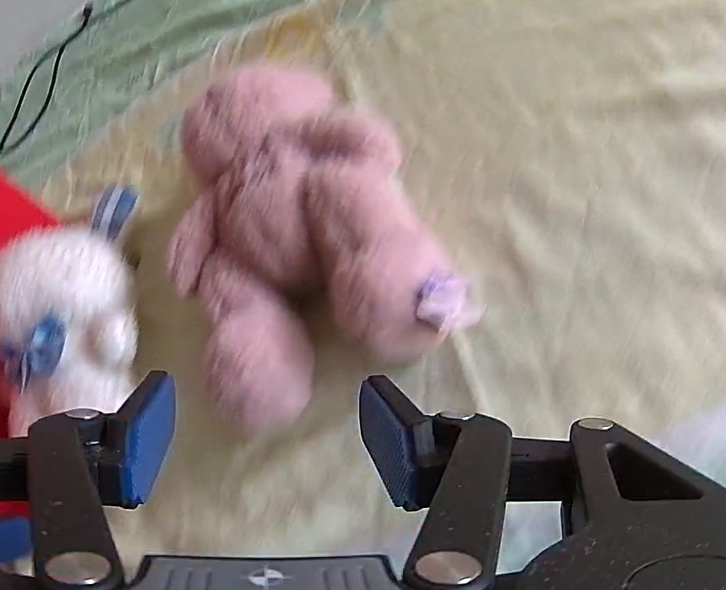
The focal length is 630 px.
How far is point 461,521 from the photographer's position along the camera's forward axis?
70mm

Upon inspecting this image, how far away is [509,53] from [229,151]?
12.6 cm

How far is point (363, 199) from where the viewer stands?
0.205m

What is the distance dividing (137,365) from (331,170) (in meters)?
0.133

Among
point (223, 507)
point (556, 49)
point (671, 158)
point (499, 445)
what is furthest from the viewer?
point (556, 49)

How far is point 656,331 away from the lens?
0.564 feet

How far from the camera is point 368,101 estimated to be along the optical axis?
0.282 m

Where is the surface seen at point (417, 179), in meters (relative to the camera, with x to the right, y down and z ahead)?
(0.022, -0.045, 0.246)

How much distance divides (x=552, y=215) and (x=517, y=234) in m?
0.014

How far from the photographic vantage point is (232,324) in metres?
0.205

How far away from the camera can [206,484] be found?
8.83 inches

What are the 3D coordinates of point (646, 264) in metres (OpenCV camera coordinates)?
(0.089, -0.008, 0.182)

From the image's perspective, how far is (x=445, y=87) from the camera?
0.261 m

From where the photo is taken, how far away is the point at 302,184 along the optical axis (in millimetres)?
217

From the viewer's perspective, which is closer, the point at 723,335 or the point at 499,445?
the point at 499,445

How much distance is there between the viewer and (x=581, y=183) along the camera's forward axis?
20.7cm

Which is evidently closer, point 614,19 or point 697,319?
point 697,319

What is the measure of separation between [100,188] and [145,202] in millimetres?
59

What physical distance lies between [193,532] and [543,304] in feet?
0.480

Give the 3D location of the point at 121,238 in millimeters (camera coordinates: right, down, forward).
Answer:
(-125, -28, 309)

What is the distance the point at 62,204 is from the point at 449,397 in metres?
0.312

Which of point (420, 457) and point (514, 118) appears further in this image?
point (514, 118)

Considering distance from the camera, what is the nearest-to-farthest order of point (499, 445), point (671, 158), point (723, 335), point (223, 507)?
point (499, 445) < point (723, 335) < point (671, 158) < point (223, 507)
